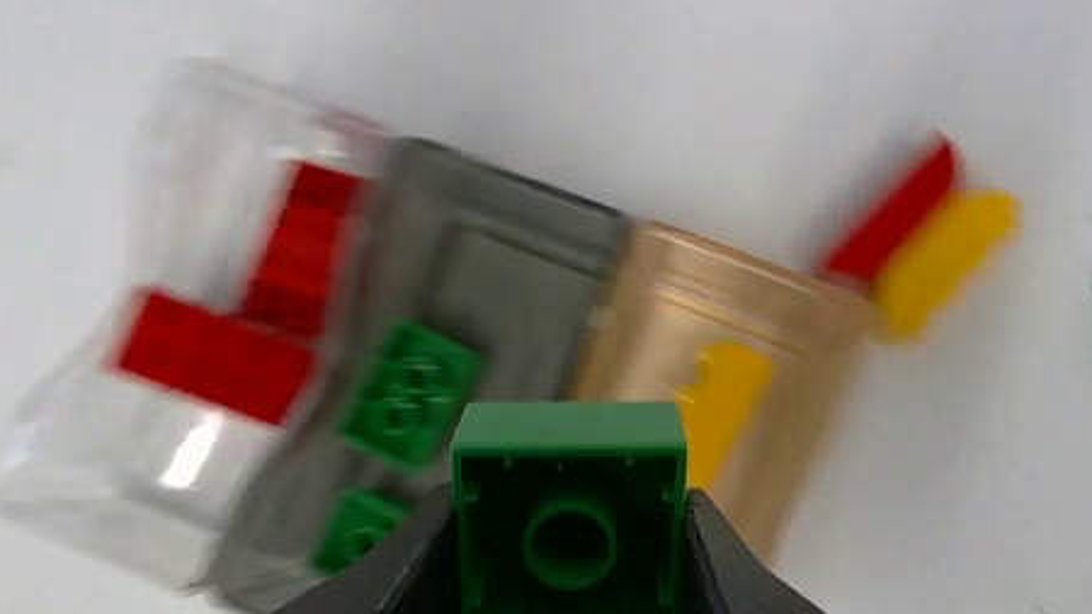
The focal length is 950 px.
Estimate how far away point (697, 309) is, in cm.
35.8
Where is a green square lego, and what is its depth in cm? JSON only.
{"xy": [571, 491], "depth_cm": 13.3}
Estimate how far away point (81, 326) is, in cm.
37.4
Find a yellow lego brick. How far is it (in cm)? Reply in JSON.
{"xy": [959, 236], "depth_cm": 32.9}
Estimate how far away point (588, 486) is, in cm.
13.5
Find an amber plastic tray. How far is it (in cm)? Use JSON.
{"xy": [690, 292], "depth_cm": 35.4}
